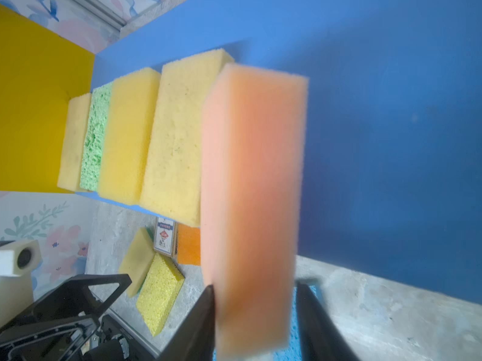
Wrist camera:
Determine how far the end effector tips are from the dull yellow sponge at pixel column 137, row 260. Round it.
I'd put it at 41 cm.

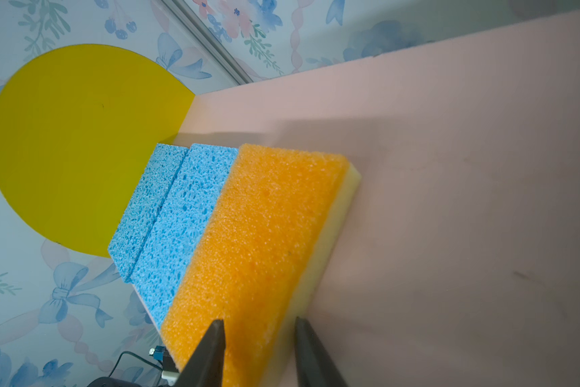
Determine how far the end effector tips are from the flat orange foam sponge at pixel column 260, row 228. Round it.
I'd put it at 4 cm.

